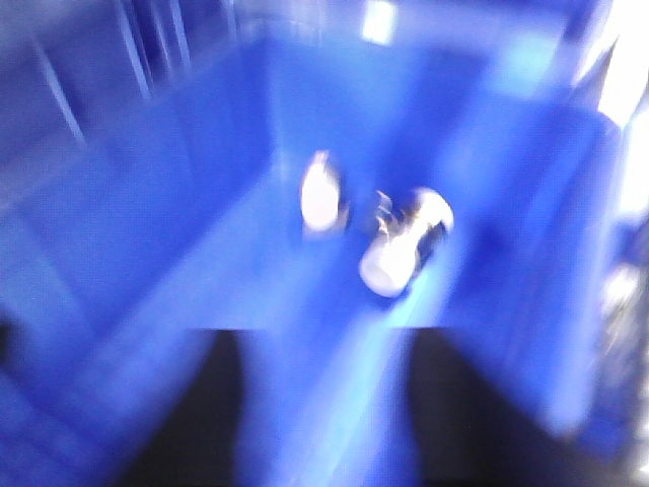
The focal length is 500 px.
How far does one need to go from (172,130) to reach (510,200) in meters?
0.298

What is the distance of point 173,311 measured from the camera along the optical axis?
415 millimetres

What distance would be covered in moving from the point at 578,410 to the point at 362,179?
0.335 m

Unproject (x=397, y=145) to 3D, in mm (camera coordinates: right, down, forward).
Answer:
(70, -78, 483)

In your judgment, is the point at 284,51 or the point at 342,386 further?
the point at 284,51

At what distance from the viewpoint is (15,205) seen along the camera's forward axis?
0.994 ft

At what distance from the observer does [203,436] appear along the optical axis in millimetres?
78

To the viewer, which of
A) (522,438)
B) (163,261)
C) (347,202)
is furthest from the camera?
(347,202)

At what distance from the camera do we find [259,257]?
1.503 feet

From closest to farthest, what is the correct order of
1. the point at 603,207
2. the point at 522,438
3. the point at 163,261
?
the point at 522,438
the point at 603,207
the point at 163,261

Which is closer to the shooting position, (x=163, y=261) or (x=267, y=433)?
(x=267, y=433)

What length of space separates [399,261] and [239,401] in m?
0.330

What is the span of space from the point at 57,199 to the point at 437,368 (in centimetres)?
29.7

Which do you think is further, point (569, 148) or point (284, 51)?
point (284, 51)

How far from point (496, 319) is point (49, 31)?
1.427 feet

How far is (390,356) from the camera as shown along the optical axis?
39.2cm

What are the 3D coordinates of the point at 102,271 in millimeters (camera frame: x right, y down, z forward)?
(-163, 33, 371)

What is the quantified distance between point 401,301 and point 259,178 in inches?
7.68

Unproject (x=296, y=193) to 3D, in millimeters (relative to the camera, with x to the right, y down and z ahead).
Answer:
(-28, -34, 514)

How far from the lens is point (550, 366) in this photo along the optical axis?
0.241m

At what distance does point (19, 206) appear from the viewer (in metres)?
0.305

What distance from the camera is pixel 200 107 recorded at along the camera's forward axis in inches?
17.19

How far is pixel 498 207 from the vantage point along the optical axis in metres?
0.459
